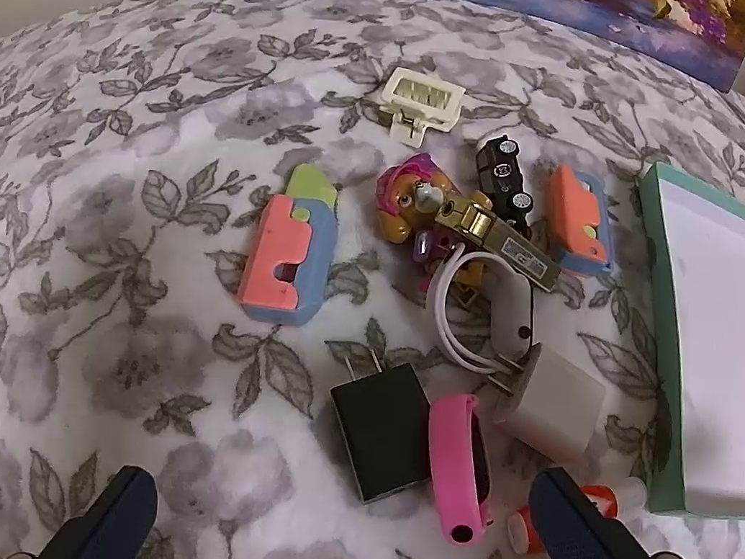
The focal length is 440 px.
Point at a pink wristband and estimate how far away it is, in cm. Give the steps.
Position in the image: (459, 467)
Endpoints: (430, 472), (475, 468)
Apparent span = √((475 - 430)² + (472 - 468)²) = 45 px
Actual span ≈ 1.7 cm
Depth = focal length · actual span / apparent span = 440 · 1.7 / 45 = 16.6 cm
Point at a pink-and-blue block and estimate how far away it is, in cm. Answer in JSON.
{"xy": [286, 267], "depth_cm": 21.9}
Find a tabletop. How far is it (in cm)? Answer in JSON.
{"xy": [4, 296], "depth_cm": 23.9}
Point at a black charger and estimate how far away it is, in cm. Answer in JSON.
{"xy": [380, 434], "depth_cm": 17.7}
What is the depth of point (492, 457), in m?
0.20
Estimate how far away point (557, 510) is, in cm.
9.2
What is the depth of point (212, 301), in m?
0.23
